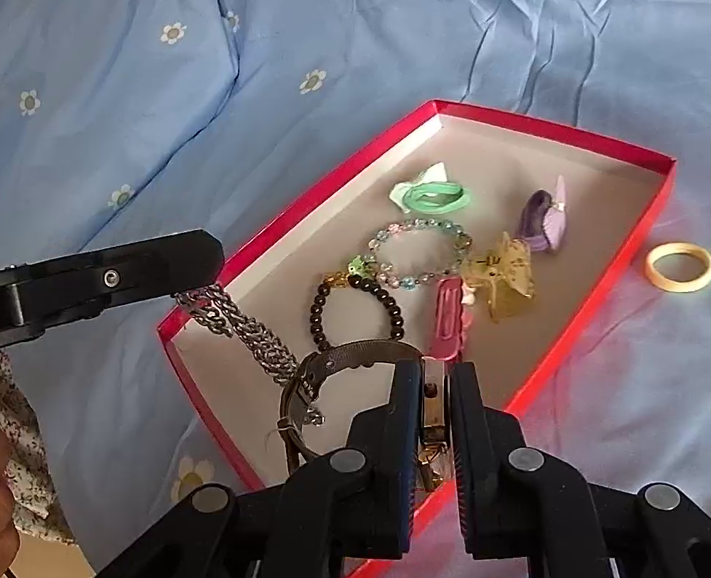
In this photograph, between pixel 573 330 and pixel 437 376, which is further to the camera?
pixel 573 330

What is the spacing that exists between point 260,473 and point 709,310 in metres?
0.243

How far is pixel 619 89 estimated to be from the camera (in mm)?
290

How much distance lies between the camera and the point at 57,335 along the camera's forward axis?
0.471 meters

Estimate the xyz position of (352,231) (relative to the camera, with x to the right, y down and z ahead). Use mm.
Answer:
(-2, -41, 317)

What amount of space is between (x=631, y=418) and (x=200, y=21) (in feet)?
2.862

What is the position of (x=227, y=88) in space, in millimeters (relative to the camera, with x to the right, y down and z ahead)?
(-243, -353, 730)

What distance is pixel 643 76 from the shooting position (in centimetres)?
29.6

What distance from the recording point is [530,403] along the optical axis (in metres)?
0.184

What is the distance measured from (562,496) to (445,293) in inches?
6.95

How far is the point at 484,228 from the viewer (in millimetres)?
269

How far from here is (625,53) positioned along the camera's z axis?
324mm

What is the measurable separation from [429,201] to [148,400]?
26.8cm

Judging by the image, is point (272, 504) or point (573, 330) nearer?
point (272, 504)

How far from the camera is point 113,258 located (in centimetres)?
12.6

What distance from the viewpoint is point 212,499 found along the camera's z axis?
7.3 cm

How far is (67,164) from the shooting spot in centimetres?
59.3

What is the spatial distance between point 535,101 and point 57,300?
39.3 centimetres

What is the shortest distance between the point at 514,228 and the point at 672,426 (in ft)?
0.500

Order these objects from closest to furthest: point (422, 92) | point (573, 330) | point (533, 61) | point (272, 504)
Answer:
point (272, 504) → point (573, 330) → point (533, 61) → point (422, 92)

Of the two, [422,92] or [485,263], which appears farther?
[422,92]

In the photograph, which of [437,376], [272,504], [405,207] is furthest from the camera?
[405,207]

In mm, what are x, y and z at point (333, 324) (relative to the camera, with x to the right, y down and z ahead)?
(-13, 21, 269)
